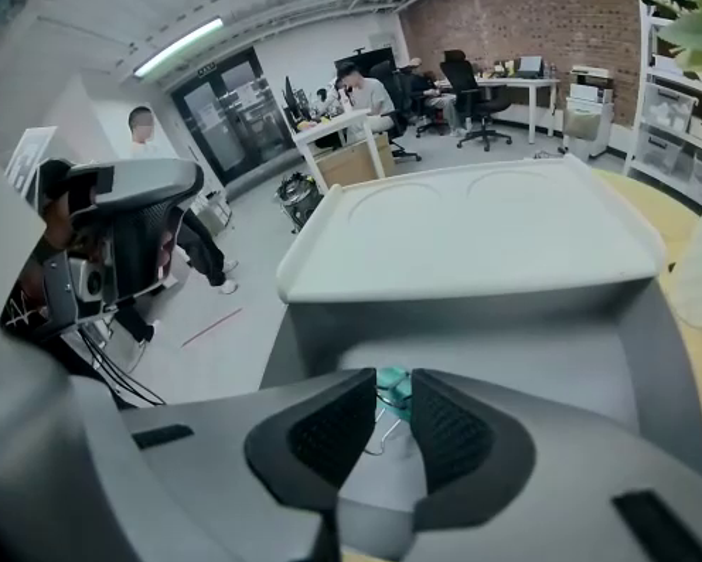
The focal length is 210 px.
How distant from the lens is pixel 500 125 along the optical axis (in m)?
2.247

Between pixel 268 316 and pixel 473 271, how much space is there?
1.521m

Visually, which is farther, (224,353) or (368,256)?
(224,353)

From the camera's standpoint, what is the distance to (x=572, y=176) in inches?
4.07

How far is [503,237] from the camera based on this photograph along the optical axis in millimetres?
103

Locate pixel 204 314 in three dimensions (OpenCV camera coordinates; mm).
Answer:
(-1314, 310, 1790)

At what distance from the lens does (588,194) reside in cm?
8.8

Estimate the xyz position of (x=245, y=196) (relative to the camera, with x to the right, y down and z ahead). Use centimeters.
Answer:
(-212.7, -162.2, 394.7)

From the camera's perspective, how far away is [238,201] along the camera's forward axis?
3.901 metres

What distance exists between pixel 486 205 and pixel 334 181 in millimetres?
1802

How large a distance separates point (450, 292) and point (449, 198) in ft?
0.287

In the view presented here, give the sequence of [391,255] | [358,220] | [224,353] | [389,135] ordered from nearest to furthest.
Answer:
[391,255] → [358,220] → [224,353] → [389,135]

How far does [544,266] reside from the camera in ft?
0.266

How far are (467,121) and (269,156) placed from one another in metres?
3.955

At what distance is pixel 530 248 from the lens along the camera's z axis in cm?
9.0

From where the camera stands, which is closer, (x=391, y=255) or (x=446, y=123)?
(x=391, y=255)

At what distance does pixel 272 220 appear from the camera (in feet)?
8.264
